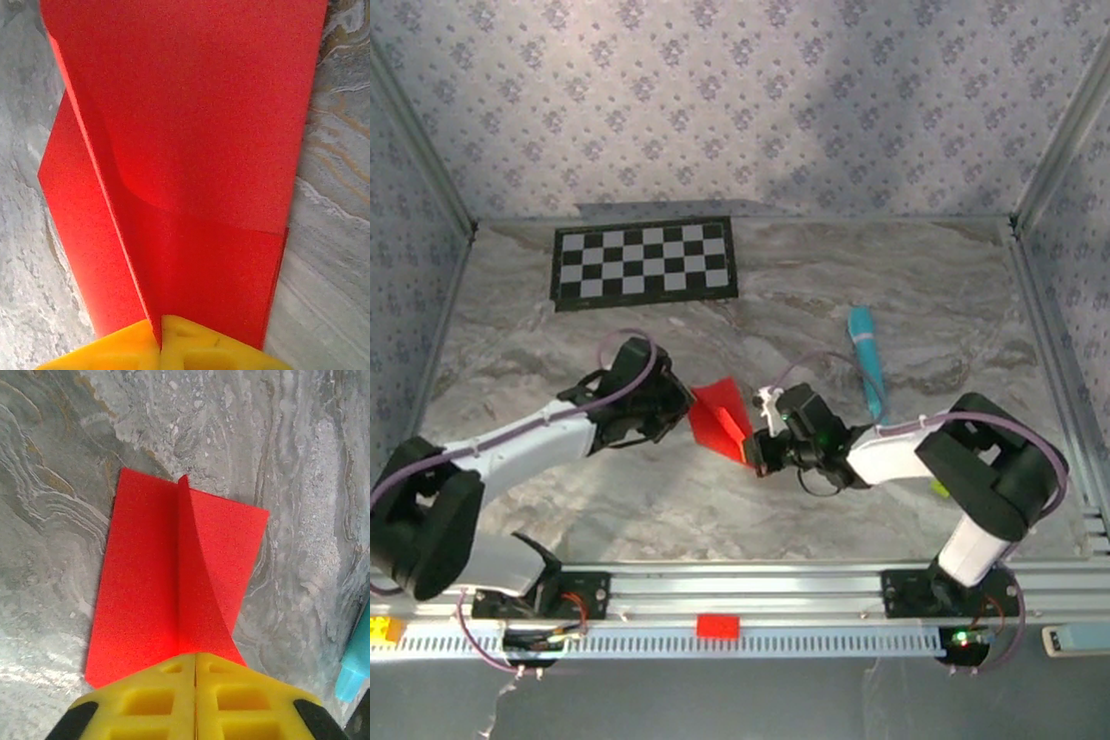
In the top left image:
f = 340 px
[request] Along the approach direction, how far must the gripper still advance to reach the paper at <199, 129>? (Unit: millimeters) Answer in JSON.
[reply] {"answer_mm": 27}
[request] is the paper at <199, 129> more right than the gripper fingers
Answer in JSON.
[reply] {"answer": true}
